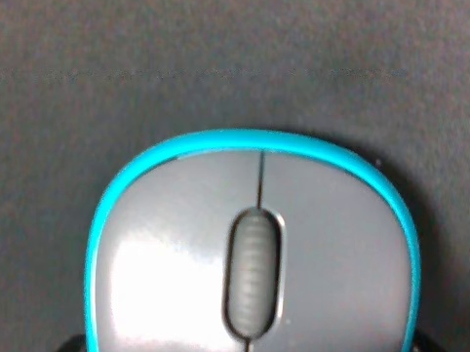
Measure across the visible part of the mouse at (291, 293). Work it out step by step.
True span ≈ 5.5 cm
Opposite edges: (85, 293), (418, 293)
Span in the image = 418 − 85 = 333 px
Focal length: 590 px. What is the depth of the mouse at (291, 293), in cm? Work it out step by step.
Depth = focal length × true span ÷ span in the image = 590 × 5.5 ÷ 333 = 9.7 cm
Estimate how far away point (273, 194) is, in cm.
9.4
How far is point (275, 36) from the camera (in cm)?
10.1
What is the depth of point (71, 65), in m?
0.10
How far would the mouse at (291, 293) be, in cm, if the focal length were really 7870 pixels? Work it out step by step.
Depth = focal length × true span ÷ span in the image = 7870 × 5.5 ÷ 333 = 130.0 cm
